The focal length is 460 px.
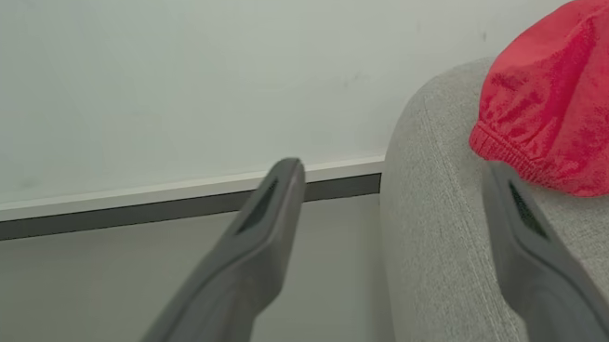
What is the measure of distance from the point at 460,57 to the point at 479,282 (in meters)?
0.451

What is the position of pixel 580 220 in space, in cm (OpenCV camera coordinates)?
(13.2, 2.5, 20.1)

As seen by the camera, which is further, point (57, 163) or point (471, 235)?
point (57, 163)

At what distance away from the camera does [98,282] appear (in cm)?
70.7

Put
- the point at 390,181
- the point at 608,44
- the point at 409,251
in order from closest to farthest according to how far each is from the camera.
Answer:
the point at 608,44
the point at 409,251
the point at 390,181

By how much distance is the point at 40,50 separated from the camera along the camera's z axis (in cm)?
61.5

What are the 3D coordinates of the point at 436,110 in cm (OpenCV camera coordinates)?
(9.8, -4.6, 33.0)

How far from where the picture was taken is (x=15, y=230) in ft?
2.601

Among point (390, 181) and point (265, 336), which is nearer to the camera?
point (390, 181)

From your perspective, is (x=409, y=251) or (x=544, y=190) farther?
(x=409, y=251)

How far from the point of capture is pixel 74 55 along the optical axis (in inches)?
24.33

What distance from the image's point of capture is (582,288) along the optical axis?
6.8 centimetres

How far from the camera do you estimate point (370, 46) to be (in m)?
0.592

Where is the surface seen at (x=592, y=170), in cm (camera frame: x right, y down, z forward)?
(13.0, 0.0, 18.8)

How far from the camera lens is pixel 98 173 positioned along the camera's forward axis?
733 mm

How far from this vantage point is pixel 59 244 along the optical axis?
783mm

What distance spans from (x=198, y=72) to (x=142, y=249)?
0.288 metres

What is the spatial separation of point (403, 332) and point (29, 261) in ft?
2.182

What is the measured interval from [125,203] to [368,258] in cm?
37.3

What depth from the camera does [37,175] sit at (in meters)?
0.736

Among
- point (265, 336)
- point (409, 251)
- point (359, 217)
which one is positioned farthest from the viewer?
point (359, 217)

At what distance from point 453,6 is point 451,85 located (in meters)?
0.264

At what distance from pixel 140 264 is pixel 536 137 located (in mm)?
635
